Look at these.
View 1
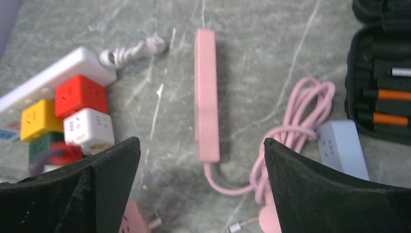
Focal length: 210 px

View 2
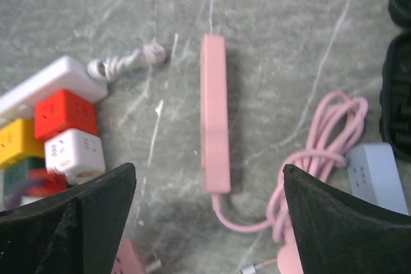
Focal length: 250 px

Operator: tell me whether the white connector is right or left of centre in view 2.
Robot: left
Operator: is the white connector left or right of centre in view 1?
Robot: left
